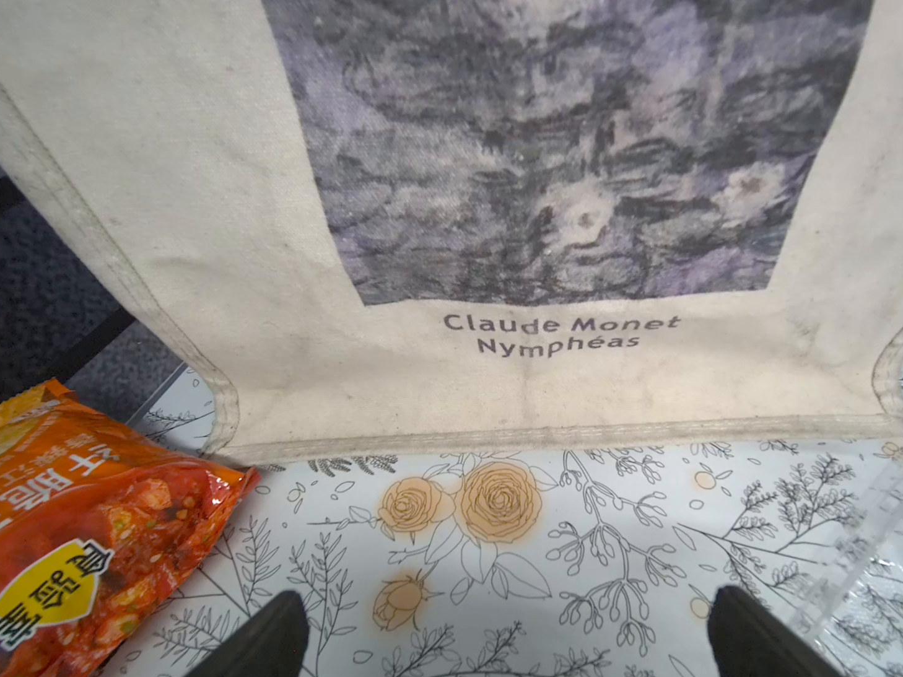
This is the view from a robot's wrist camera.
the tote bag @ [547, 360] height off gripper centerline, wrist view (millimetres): up by 2
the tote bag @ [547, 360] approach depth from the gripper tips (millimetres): 117
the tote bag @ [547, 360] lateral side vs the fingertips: right
